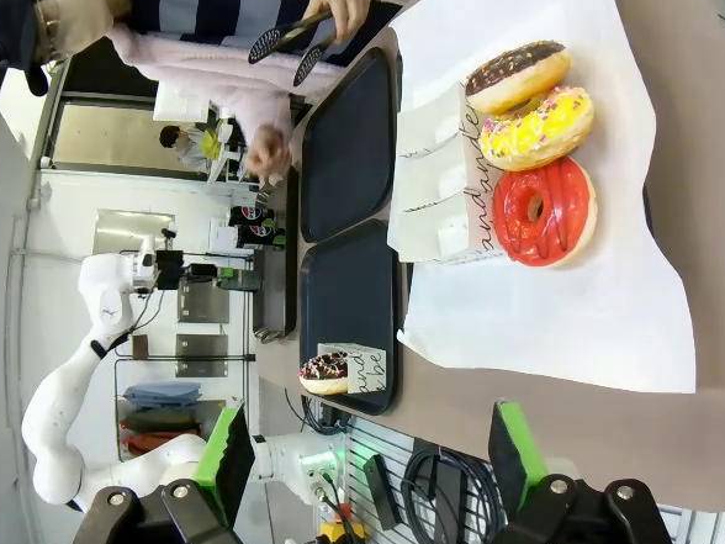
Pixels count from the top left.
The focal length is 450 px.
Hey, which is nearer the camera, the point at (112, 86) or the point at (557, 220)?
The point at (557, 220)

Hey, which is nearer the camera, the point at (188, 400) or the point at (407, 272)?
The point at (407, 272)

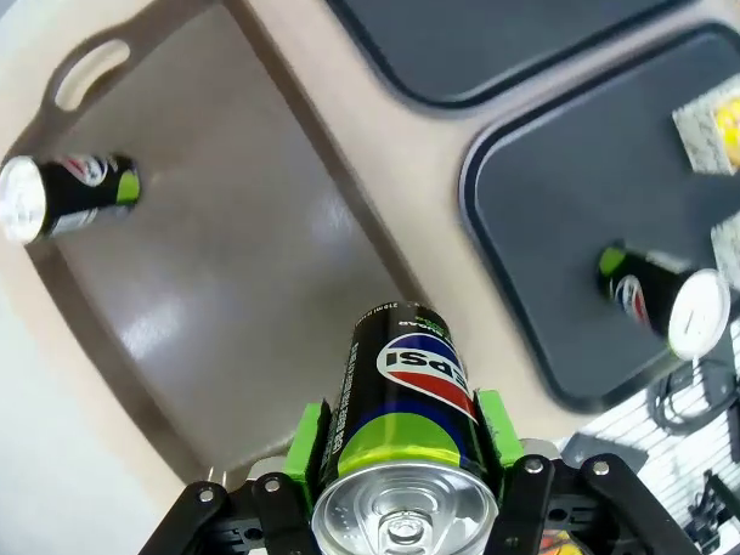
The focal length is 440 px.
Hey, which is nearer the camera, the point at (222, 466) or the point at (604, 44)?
The point at (604, 44)

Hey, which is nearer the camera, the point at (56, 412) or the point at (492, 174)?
The point at (492, 174)

